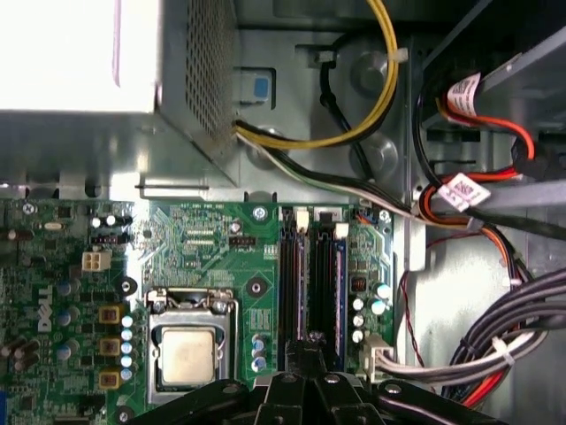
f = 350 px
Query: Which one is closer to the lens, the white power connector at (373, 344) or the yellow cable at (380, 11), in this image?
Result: the yellow cable
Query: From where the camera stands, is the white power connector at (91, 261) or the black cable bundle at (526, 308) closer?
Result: the black cable bundle
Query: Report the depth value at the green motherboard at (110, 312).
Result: 195 mm
